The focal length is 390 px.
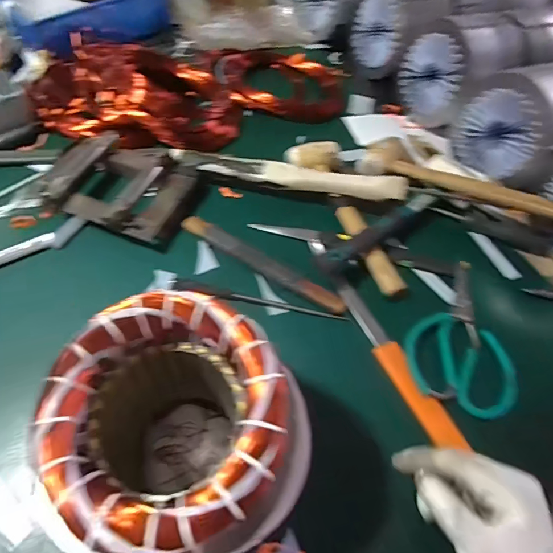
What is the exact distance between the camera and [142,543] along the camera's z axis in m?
0.174

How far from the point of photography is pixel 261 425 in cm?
20.6

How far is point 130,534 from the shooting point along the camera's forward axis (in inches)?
6.84

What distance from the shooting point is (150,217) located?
486 millimetres

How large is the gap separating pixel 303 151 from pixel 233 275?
215mm

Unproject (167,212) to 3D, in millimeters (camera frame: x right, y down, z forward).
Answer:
(-144, -84, 495)

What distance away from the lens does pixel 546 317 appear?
20.85 inches

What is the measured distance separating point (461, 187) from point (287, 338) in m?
0.326

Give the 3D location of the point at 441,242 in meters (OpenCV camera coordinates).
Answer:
(0.235, -0.049, 0.569)

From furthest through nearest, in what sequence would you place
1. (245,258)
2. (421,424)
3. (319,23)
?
(319,23)
(245,258)
(421,424)

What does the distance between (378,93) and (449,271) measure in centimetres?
48.7

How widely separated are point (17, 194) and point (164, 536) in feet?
1.723

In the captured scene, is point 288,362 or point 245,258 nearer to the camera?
point 288,362

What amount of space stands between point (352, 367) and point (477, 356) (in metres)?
0.134

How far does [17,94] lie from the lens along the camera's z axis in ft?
1.834

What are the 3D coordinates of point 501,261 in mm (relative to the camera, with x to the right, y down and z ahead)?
(286, -20, 515)

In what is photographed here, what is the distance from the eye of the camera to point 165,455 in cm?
35.0

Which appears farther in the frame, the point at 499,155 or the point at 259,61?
the point at 259,61

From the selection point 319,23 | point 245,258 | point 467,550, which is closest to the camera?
point 467,550

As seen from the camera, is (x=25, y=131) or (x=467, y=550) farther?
(x=25, y=131)

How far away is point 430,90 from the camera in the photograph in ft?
2.194

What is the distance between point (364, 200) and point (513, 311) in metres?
0.271

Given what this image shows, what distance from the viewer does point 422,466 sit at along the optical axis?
12.25 inches
